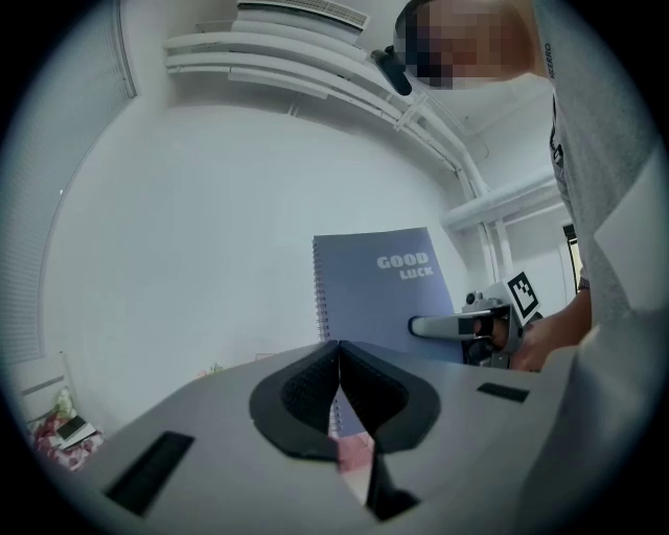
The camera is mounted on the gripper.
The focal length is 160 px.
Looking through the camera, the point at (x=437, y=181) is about 1.63 m away.
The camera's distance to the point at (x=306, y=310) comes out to 0.73 m.
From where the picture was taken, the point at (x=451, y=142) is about 1.26 m away.
